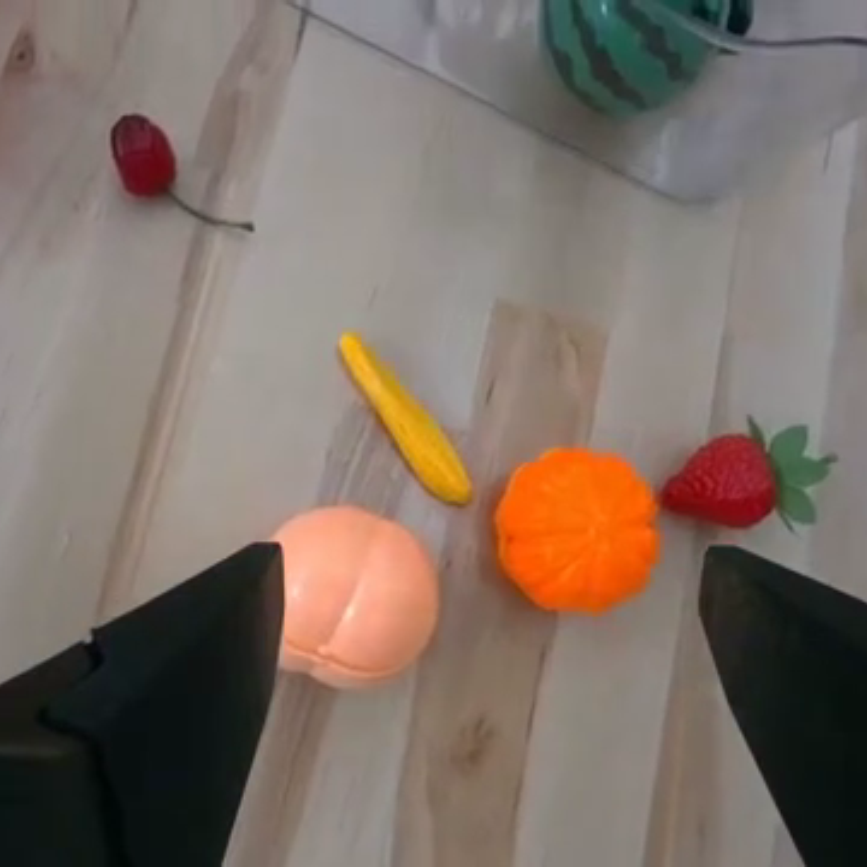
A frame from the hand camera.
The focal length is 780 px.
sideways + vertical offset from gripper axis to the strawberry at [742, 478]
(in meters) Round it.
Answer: Right 0.09 metres, down 0.04 metres.
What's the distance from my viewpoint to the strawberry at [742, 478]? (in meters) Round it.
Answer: 0.25 metres.
